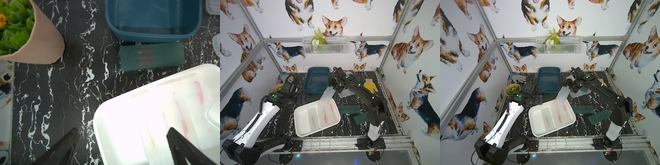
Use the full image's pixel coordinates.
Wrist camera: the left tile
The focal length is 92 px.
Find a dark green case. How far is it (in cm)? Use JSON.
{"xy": [151, 56], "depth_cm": 27.6}
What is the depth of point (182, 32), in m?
0.28
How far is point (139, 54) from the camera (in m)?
0.27
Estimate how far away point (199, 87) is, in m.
0.28
